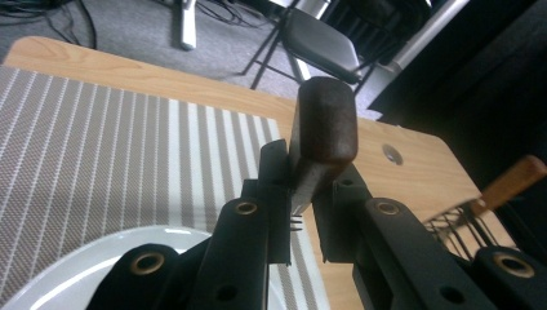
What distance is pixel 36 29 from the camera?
1.035 metres

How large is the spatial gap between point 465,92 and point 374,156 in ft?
4.231

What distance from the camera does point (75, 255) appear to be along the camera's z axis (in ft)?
0.613

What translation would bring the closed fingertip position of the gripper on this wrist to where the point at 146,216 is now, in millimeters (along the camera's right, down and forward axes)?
(-120, 47, 130)

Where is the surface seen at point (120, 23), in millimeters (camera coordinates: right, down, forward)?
(-683, -589, 1249)

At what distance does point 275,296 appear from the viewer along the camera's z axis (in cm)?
23.5

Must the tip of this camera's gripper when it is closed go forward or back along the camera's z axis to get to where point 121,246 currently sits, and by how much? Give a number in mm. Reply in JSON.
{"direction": "forward", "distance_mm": 94}

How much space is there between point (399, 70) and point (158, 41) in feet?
7.226

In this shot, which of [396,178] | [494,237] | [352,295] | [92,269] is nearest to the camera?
[92,269]

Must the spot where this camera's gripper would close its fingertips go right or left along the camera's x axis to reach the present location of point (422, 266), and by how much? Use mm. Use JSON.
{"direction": "right", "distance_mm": 18}

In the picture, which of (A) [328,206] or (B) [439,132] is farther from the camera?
(B) [439,132]

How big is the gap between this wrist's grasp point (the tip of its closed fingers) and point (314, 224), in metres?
0.231

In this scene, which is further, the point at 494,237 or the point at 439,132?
the point at 439,132

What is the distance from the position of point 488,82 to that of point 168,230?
165.1 centimetres

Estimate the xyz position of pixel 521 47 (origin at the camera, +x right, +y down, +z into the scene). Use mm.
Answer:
(1126, -484, 1251)

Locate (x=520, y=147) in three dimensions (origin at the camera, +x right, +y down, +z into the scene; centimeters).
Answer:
(107.5, -2.9, 119.7)

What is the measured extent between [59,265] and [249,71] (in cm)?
143.5

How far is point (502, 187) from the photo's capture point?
23.6 centimetres

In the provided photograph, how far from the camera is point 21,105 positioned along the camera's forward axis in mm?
247

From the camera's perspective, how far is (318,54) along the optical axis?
1049 millimetres

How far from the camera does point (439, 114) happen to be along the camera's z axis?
1511 millimetres

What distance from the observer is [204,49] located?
56.66 inches

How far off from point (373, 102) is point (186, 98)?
1367 mm

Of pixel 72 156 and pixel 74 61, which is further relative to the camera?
pixel 74 61

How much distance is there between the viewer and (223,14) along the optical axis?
176.5cm

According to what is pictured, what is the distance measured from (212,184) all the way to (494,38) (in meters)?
1.546

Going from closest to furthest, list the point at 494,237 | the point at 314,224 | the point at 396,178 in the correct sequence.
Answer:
1. the point at 314,224
2. the point at 396,178
3. the point at 494,237
